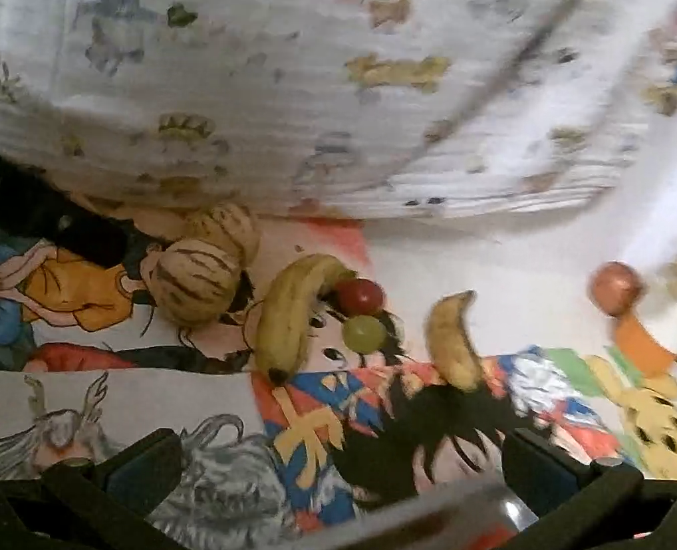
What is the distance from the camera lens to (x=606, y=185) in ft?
1.456

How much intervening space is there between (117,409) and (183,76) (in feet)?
0.641

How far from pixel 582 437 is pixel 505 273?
8.17 inches

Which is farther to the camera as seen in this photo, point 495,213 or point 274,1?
point 495,213

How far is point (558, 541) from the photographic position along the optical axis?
58 mm

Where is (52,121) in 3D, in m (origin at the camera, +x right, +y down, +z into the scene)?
(-0.180, -0.100, 0.267)

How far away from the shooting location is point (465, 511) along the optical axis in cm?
24.9

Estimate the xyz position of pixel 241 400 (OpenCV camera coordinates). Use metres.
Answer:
(-0.053, 0.067, 0.261)

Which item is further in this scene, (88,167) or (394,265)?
(394,265)

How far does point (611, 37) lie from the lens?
338 mm

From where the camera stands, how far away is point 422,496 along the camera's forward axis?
0.790 ft

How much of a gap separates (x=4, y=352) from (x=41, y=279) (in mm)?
61

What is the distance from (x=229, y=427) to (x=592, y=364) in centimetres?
35.6

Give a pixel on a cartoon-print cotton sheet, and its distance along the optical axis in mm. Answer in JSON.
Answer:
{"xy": [271, 28], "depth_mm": 272}

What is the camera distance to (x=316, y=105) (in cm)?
31.5

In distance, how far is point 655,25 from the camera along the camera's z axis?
12.90 inches

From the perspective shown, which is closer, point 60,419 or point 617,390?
point 60,419

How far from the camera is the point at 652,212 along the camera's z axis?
53.3cm
